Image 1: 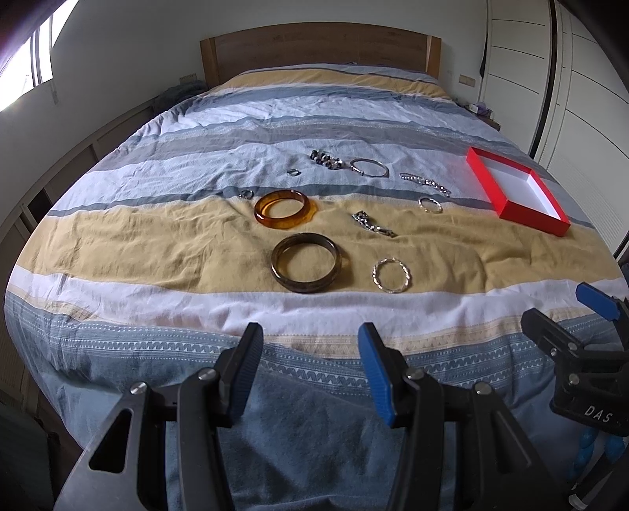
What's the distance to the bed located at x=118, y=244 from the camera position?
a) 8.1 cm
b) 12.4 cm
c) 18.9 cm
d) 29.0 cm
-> d)
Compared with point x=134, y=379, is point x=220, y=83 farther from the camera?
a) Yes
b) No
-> a)
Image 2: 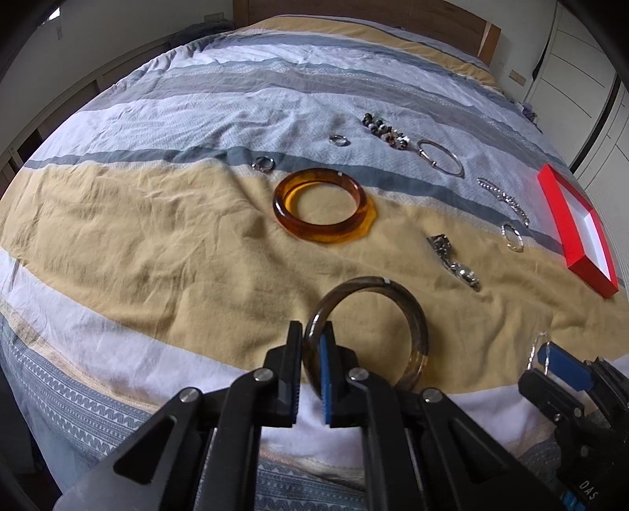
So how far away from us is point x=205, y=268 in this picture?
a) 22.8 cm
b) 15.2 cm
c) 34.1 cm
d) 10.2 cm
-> b)
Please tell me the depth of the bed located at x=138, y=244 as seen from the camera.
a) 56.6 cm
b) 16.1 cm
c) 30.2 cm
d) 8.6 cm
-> b)
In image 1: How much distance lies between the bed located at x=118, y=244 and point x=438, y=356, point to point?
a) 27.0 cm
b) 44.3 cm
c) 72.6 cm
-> b)
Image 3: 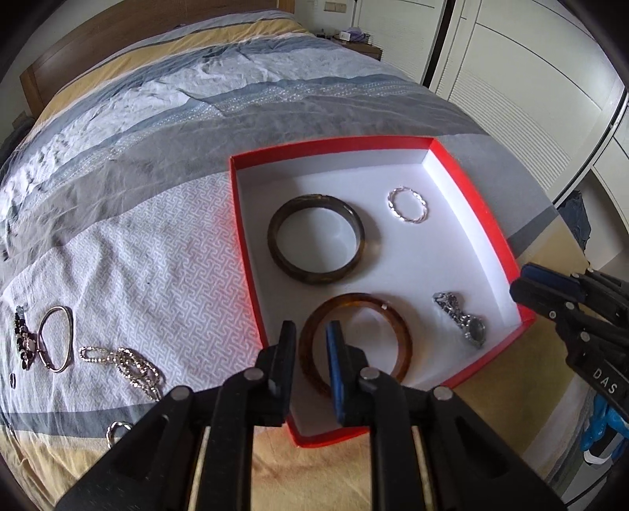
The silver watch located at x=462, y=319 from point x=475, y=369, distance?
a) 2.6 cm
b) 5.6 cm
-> b)
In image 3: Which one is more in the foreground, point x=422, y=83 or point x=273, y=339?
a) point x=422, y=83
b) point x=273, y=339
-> b)
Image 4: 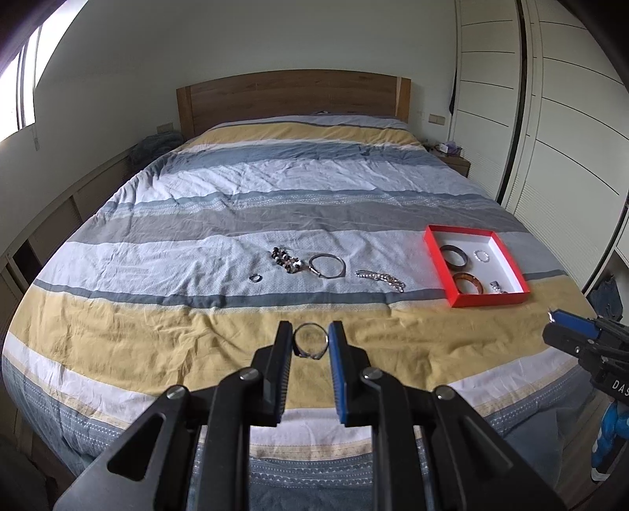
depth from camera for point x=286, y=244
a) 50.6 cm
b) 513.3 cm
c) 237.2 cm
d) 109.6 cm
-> a)
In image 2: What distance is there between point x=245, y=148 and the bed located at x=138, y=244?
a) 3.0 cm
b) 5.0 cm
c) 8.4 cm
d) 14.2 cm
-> d)
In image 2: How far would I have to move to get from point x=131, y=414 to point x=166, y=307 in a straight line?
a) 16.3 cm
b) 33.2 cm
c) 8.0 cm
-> c)
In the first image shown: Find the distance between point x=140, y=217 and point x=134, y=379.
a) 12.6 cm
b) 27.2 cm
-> b)
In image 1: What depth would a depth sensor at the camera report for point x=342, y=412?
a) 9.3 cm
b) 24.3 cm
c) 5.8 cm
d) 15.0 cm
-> d)
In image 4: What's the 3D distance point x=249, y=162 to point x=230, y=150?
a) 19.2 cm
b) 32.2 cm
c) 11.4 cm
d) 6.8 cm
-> b)
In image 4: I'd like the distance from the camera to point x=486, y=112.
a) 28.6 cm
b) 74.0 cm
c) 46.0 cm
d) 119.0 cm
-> d)
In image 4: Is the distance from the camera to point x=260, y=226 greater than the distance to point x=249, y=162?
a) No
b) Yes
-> a)
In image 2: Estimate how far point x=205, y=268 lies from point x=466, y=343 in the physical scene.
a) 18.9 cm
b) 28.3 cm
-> a)
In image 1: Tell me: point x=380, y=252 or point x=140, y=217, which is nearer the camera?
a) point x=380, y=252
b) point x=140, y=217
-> a)
